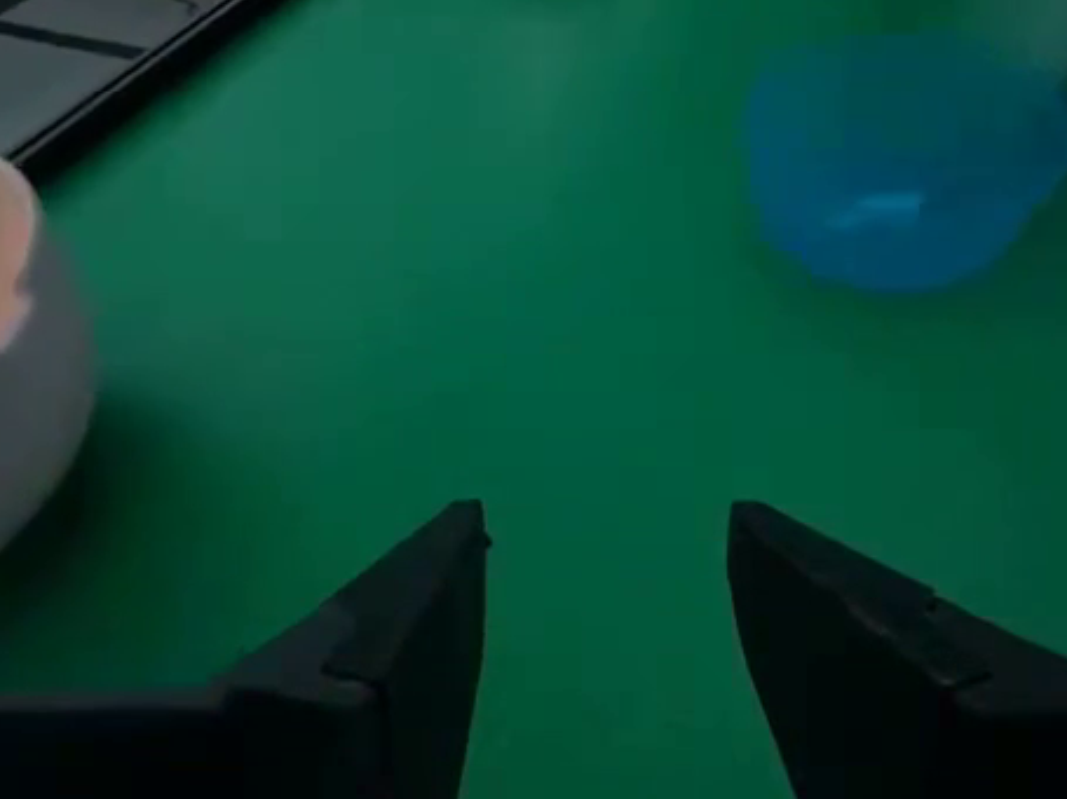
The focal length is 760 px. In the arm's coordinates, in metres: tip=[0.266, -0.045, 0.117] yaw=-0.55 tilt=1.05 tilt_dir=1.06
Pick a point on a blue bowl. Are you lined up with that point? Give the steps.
Blue bowl: at (915, 139)
Going straight down, the gripper lands at: (621, 777)
Error right in the picture ≈ 0.144 m
Error up in the picture ≈ 0.250 m
Picture right, in the arm's axes = (cos(yaw), sin(yaw)) = (cos(-0.55), sin(-0.55)) = (0.853, -0.523)
Picture up, in the arm's axes = (-sin(yaw), cos(yaw)) = (0.523, 0.853)
Move = error right * picture right + error up * picture up = 0.144 * (0.853, -0.523) + 0.250 * (0.523, 0.853) = (0.254, 0.138) m
Goal = tip + move = (0.266, -0.045) + (0.254, 0.138) = (0.520, 0.093) m
Length of the move = sqrt(0.254^2 + 0.138^2) = 0.289 m
Lined up (within 0.02 m)? 0.289 >= 0.02, so no
